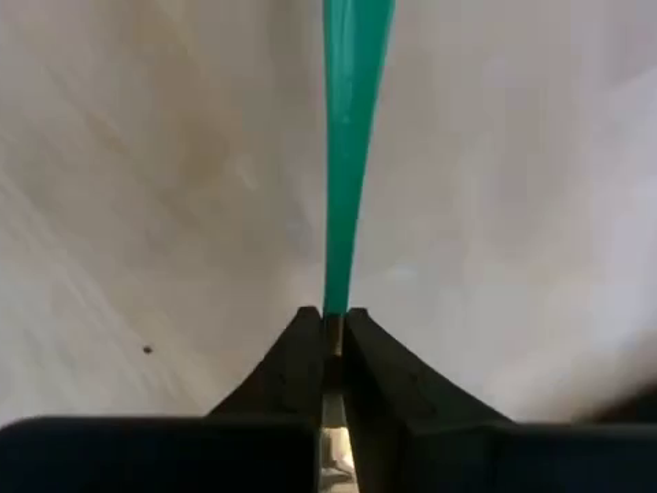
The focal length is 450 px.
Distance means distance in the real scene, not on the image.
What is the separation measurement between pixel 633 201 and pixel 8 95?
16.2 centimetres

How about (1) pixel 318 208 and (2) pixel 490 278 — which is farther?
(2) pixel 490 278

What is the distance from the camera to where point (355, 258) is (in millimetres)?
117

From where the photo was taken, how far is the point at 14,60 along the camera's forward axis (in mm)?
73

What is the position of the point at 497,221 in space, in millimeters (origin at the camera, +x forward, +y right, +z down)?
(126, 46, -7)

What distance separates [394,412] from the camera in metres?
0.064

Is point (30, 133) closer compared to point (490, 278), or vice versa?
point (30, 133)

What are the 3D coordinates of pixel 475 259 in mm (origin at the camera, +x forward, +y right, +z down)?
(130, 42, 4)

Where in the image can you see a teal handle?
(353, 123)

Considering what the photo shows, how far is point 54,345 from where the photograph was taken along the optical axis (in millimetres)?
101

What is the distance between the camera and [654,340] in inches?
7.00

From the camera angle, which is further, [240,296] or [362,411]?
[240,296]

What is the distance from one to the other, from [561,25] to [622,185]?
5.4cm

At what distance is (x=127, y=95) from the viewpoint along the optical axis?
0.269 ft

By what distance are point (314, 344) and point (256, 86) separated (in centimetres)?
5.3

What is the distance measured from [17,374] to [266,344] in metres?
0.063

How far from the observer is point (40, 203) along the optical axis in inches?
3.37

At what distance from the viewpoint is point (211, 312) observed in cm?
11.1
